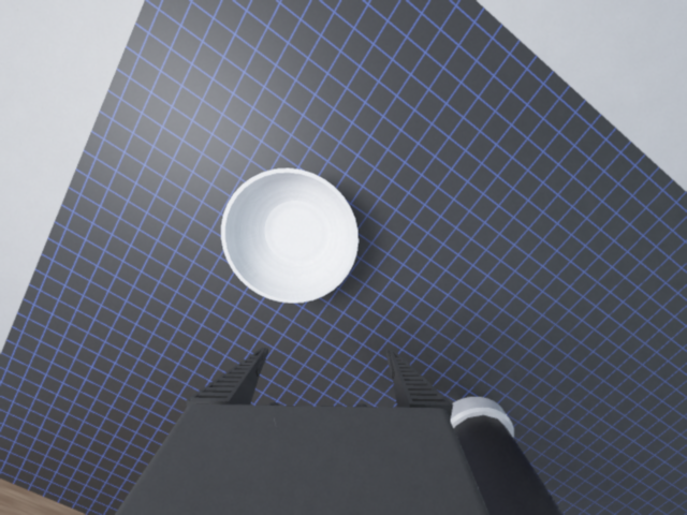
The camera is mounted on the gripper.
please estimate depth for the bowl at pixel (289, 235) 29 cm
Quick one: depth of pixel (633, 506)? 40 cm
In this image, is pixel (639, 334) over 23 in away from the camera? no
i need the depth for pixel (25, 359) 33 cm
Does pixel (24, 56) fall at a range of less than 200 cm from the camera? yes
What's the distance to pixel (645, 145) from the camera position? 96 cm
